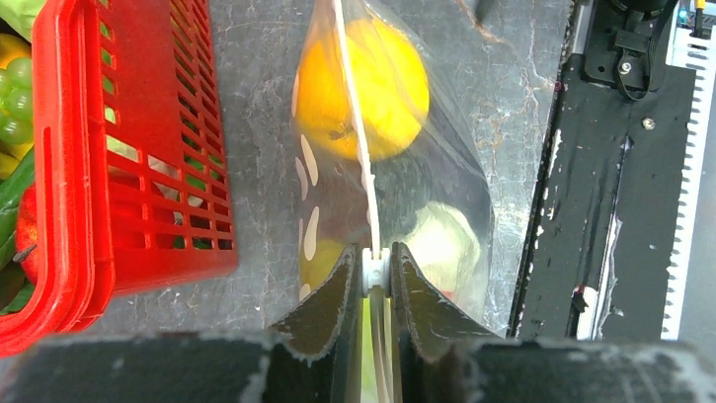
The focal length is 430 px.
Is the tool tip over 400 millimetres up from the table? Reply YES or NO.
NO.

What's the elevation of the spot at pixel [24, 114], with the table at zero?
It's 151 millimetres up.

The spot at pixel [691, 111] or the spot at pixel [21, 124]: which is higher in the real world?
It's the spot at pixel [21, 124].

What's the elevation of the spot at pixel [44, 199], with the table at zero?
Its height is 242 millimetres.

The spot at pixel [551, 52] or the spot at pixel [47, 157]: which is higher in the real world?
It's the spot at pixel [47, 157].

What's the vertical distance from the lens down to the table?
The camera is at 377 millimetres.

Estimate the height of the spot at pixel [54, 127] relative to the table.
Its height is 242 millimetres.

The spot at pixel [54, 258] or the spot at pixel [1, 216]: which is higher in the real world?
It's the spot at pixel [54, 258].

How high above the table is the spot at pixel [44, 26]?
It's 243 millimetres up.

